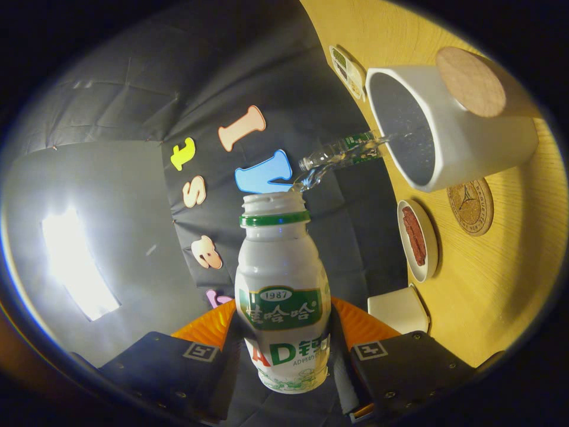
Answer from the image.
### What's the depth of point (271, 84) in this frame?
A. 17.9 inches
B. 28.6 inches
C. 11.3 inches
B. 28.6 inches

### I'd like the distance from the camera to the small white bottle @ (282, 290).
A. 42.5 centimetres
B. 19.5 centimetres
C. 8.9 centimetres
C. 8.9 centimetres

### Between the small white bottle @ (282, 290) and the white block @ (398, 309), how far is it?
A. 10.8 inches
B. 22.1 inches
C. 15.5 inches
C. 15.5 inches

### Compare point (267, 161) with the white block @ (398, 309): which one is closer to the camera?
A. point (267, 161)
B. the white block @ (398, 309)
B. the white block @ (398, 309)

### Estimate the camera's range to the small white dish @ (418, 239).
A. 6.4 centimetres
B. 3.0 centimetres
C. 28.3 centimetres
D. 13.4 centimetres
C. 28.3 centimetres

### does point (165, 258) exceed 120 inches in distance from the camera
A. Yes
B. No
B. No

